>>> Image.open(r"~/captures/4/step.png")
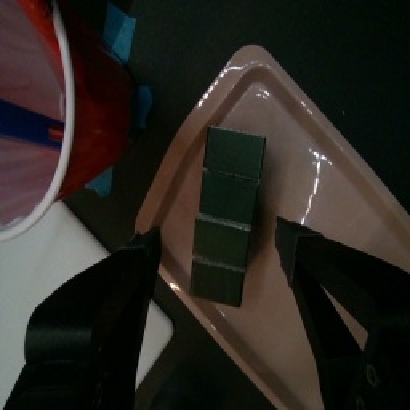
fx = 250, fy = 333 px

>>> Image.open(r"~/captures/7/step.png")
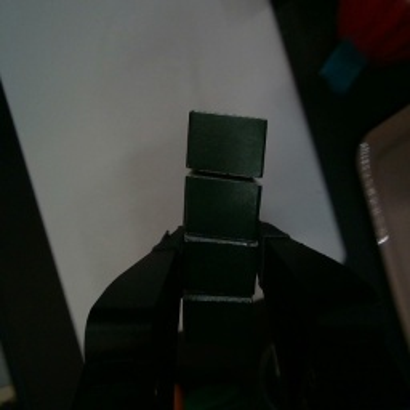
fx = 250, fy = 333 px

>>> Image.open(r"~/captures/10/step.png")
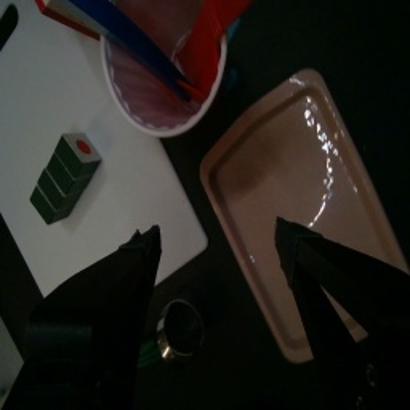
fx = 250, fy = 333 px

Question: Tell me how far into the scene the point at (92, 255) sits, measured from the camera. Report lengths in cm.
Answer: 35.6 cm.

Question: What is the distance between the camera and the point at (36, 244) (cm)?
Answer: 37.7 cm.

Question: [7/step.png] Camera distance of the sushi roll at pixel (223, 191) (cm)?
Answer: 11.6 cm.

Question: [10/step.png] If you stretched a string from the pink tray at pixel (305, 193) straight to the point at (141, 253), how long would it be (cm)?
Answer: 22.5 cm.

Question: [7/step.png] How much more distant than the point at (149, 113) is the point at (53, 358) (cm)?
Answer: 6.6 cm.

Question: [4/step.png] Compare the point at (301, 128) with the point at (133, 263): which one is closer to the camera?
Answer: The point at (133, 263).

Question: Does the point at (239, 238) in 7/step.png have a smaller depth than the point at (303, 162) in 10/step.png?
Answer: Yep.

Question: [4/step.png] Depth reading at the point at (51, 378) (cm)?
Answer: 6.7 cm.

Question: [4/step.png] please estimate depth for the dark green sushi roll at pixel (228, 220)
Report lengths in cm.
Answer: 15.0 cm.

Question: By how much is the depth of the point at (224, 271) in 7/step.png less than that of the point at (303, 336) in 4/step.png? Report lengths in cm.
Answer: 8.5 cm.

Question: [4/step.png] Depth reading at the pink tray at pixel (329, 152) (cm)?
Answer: 18.3 cm.

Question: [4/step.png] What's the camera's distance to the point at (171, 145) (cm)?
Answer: 19.6 cm.

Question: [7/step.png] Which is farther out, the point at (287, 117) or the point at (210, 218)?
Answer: The point at (287, 117).

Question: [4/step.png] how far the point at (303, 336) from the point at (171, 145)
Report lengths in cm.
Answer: 15.8 cm.

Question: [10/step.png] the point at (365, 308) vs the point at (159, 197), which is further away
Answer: The point at (159, 197).

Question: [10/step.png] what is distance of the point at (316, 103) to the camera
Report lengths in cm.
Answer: 26.8 cm.

